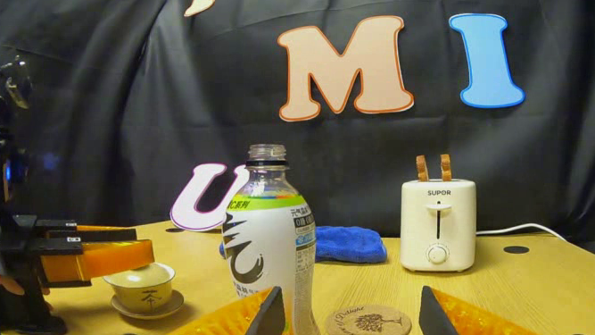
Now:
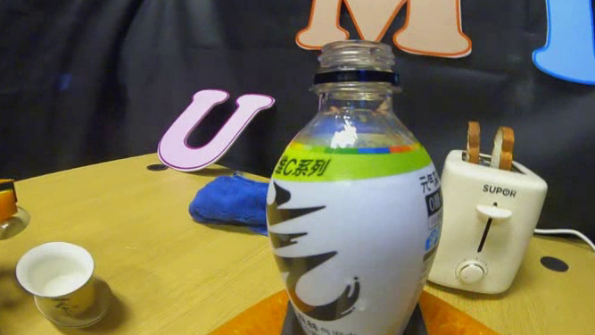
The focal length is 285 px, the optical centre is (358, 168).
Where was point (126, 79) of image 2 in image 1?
[127, 153]
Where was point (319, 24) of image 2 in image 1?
[296, 99]
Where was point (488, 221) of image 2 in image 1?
[437, 214]
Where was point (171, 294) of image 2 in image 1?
[222, 296]
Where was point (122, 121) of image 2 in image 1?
[131, 194]
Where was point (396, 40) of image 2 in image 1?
[357, 105]
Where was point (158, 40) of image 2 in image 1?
[153, 118]
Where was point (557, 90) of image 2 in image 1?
[485, 117]
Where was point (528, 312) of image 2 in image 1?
[496, 282]
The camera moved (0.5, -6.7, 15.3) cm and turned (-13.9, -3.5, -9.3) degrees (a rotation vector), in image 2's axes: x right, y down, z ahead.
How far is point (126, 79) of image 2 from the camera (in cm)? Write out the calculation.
In image 1: (127, 153)
Lens distortion: too large to triangulate
Depth ≈ 80.6 cm
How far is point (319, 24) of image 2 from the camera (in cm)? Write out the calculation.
In image 1: (296, 99)
Lens distortion: too large to triangulate
Depth ≈ 58.7 cm
